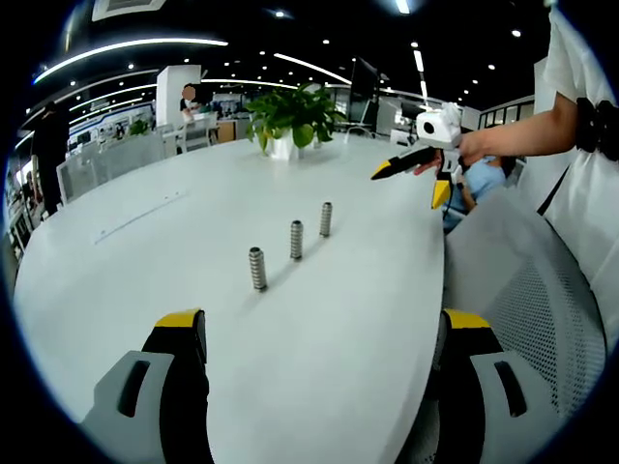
camera range to pixel (449, 294) - 26.4 cm
distance between pixel (449, 294) and pixel (236, 307) - 30.7 cm
larger camera distance pixel (336, 74) or pixel (178, 265) - pixel (336, 74)
